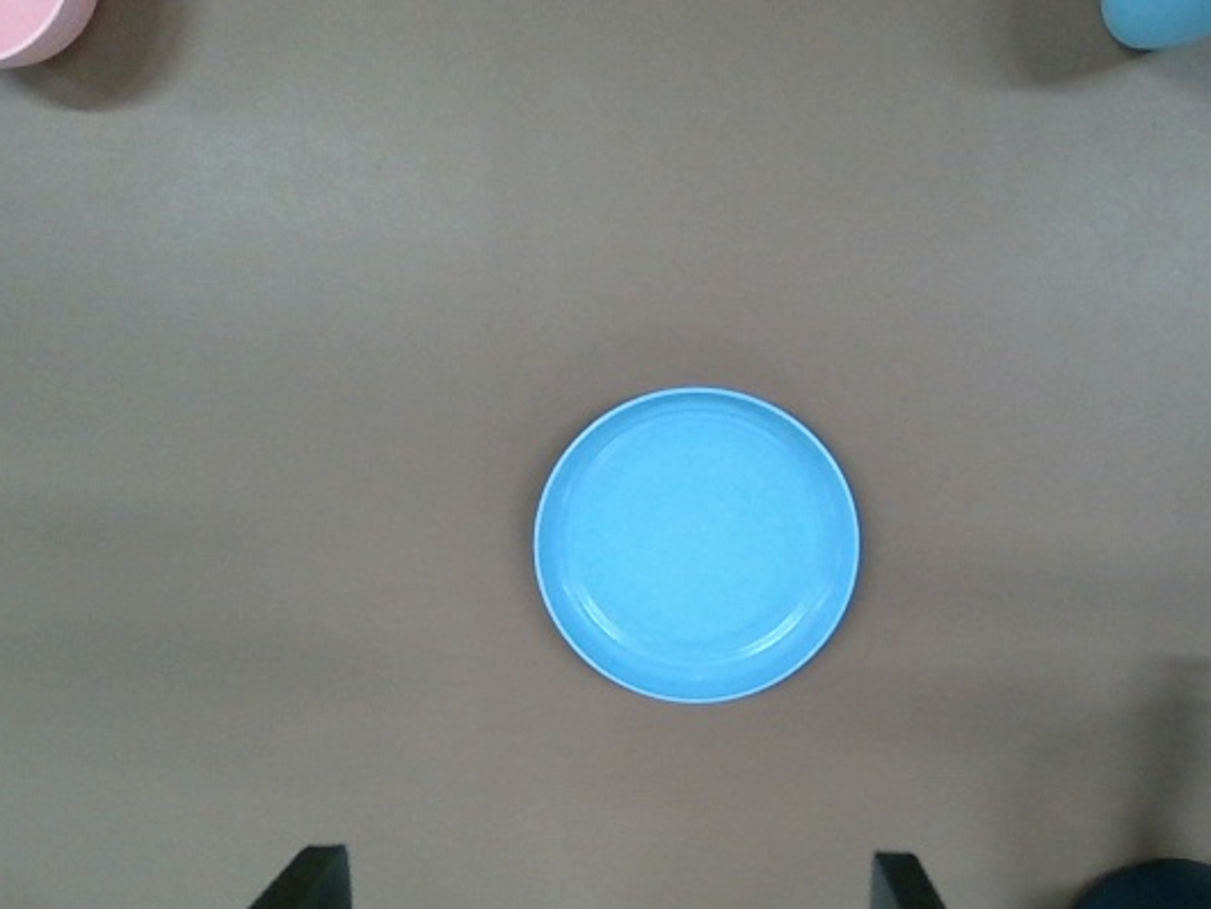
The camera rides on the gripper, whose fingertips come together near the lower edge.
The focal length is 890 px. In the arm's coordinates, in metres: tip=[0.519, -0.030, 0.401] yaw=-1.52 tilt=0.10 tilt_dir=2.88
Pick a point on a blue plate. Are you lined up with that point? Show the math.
Blue plate: at (695, 526)
Spot straight below the gripper: (673, 511)
Offset right in the picture ≈ 0.013 m
Offset up in the picture ≈ -0.011 m
Picture right, in the arm's axes = (cos(yaw), sin(yaw)) = (cos(-1.52), sin(-1.52)) = (0.051, -0.999)
Picture up, in the arm's axes = (-sin(yaw), cos(yaw)) = (0.999, 0.051)
Move = offset right × picture right + offset up × picture up = 0.013 × (0.051, -0.999) + (-0.011) × (0.999, 0.051) = (-0.010, -0.014) m
Goal = tip + move = (0.519, -0.030) + (-0.010, -0.014) = (0.509, -0.044) m
Distance to move = √((-0.010)² + (-0.014)²) = 0.017 m
Lined up (within 0.02 m)? 0.017 < 0.02, so yes
